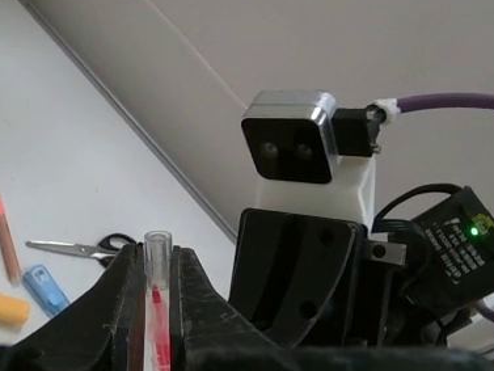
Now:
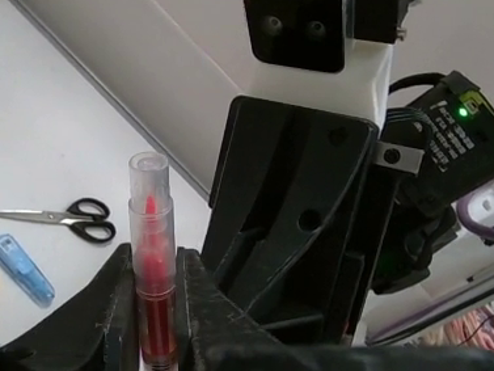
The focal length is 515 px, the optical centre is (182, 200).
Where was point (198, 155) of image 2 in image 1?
[227, 198]
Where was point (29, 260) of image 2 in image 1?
[60, 291]
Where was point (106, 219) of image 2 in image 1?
hidden
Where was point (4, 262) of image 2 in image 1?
[36, 292]
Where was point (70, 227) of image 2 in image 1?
[100, 261]
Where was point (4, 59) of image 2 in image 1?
[46, 95]
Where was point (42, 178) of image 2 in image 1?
[76, 212]
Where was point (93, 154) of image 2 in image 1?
[125, 190]
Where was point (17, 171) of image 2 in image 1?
[53, 203]
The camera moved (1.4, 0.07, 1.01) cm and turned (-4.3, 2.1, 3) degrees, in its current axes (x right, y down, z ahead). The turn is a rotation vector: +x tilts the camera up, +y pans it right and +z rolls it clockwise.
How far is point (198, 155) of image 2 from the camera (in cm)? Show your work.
In image 1: (227, 198)
Lens distortion: small
Without the rotation = (227, 198) rotated by (4.3, -2.1, -3) degrees = (207, 157)
Parallax in x = 207 − 198 = 9 px, too small to triangulate
Depth ≈ 89.8 cm
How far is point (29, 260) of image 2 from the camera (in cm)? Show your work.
In image 1: (60, 291)
Lens distortion: small
Without the rotation = (60, 291) rotated by (4.3, -2.1, -3) degrees = (45, 259)
Parallax in x = 45 − 29 = 16 px
Pixels from centre = 45 − 182 = -137 px
Depth = (focal length × move right − pixels from centre × move ahead) ÷ parallax = (515 × 1.4 − (-137) × 1.01) ÷ 16 = (721 − (-138.37)) ÷ 16 = 859.37 ÷ 16 = 53.7 cm
